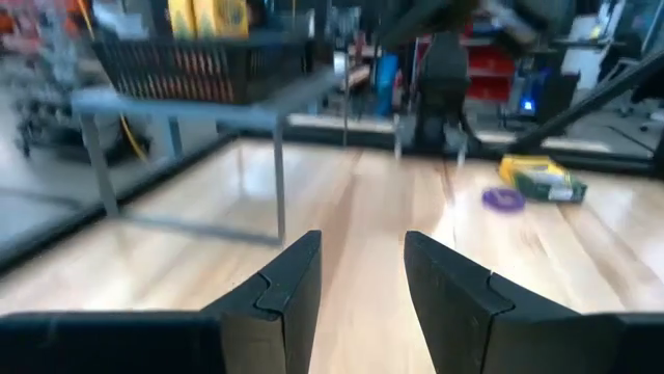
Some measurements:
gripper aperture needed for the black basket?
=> 50 mm.
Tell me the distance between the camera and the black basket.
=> 271 mm.
